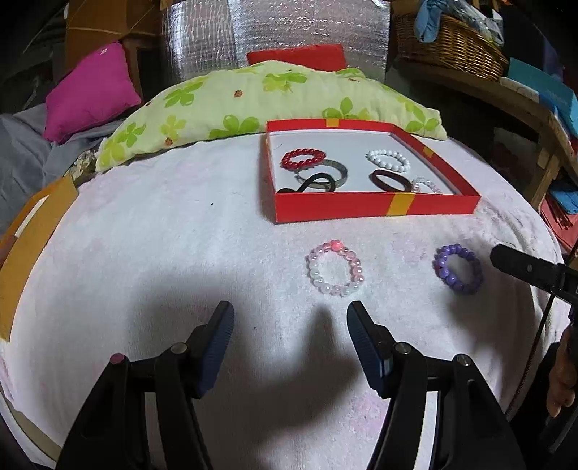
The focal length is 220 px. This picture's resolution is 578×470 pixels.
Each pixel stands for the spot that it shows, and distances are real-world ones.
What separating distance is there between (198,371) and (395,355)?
7.4cm

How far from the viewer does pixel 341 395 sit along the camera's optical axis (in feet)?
0.362

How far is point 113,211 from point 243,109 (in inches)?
11.81

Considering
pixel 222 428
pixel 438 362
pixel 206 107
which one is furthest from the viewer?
pixel 206 107

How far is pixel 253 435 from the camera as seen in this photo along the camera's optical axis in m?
0.094

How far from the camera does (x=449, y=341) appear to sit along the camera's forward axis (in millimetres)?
122

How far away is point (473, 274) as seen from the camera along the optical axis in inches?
6.13

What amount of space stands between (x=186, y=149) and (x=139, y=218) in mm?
223

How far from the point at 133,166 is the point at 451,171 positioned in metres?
0.572

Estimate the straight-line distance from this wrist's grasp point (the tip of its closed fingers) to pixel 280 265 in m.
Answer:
0.050

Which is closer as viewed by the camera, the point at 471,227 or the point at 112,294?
the point at 112,294

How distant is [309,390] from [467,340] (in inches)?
5.06

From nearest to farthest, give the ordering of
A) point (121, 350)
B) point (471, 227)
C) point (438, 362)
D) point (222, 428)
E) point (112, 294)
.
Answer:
point (438, 362) → point (222, 428) → point (121, 350) → point (112, 294) → point (471, 227)

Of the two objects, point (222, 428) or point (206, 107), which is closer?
point (222, 428)

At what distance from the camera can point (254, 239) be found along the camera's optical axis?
0.642 feet

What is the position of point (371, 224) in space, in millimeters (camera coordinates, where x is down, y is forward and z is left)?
(-22, 204, -80)

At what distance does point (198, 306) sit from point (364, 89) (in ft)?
1.686

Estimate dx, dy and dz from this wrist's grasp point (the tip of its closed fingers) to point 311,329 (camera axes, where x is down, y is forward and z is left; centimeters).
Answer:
(2.0, 1.0, -1.5)

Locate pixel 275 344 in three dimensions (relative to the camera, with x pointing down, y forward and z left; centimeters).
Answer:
(6.2, 13.4, 0.8)

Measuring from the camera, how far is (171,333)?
134mm

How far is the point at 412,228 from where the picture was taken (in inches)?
7.87

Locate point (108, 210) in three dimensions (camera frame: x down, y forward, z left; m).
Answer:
(-0.054, 0.242, 0.264)

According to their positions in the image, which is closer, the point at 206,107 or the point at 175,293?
the point at 175,293

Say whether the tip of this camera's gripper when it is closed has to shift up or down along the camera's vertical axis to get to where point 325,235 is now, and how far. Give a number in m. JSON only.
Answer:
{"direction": "up", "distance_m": 0.045}

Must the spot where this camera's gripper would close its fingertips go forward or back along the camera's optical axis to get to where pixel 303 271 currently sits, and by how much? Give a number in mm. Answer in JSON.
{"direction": "forward", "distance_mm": 41}

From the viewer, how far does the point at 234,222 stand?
213 millimetres

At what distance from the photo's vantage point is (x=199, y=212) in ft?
0.740
